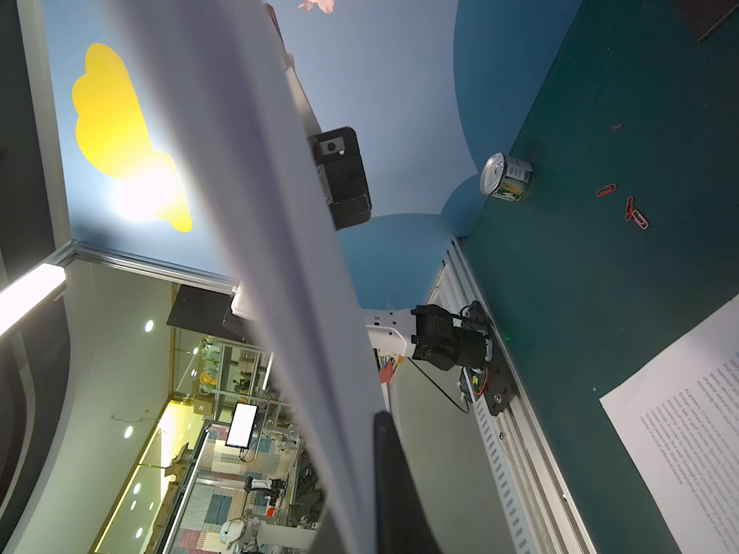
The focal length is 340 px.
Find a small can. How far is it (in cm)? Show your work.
Location: (507, 173)
Edge pixels: (483, 170), (531, 186)
Apparent size = √((531 − 483)² + (186 − 170)²) = 51 px
True size ≈ 9.2 cm
Distance from the camera = focal length × true size ÷ apparent size = 340 × 9.2 ÷ 51 = 61.3 cm
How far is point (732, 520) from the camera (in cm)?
26.3
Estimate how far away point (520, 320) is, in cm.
56.1
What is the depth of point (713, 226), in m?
0.320
